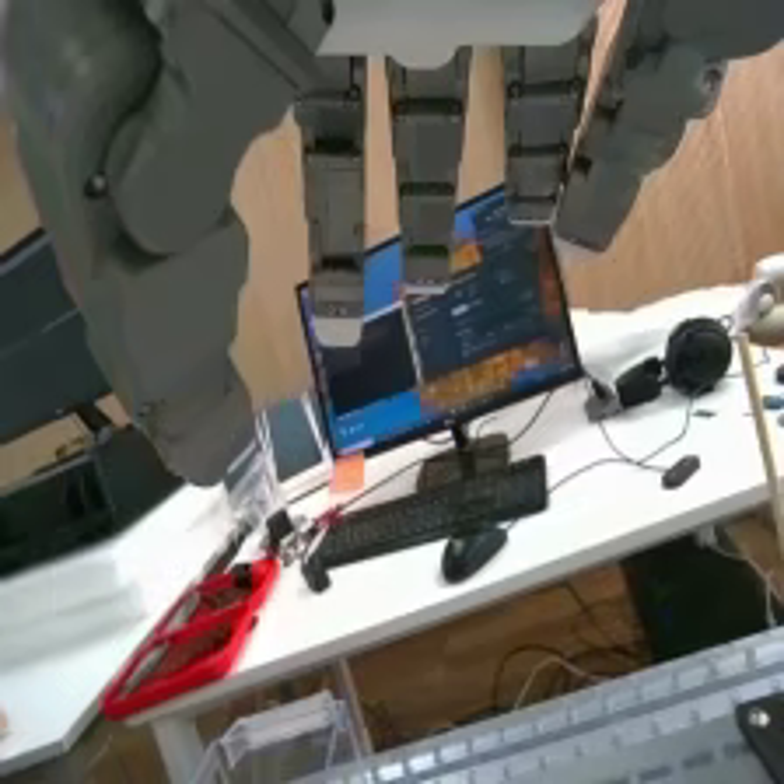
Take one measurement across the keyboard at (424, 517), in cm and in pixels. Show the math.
True size ~ 42.3 cm
Endpoints: (319, 550), (543, 482)
Size in pixels = sqrt((543 - 319)**2 + (550 - 482)**2) = 234 px
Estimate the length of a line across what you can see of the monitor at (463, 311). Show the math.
True size ~ 54.2 cm
Endpoints: (312, 369), (558, 276)
Size in pixels = sqrt((558 - 312)**2 + (369 - 276)**2) = 263 px
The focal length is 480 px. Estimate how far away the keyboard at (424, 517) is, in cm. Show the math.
Depth = focal length * true size / size in pixels = 480 * 42.3 / 234 = 86.8 cm
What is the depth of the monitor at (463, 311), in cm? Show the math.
Depth = focal length * true size / size in pixels = 480 * 54.2 / 263 = 98.9 cm
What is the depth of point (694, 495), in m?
0.629
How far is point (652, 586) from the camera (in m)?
0.955
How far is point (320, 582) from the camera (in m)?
0.805
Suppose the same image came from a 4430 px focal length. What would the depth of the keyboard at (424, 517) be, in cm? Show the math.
Depth = focal length * true size / size in pixels = 4430 * 42.3 / 234 = 800.8 cm
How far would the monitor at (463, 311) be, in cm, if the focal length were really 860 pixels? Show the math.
Depth = focal length * true size / size in pixels = 860 * 54.2 / 263 = 177.2 cm
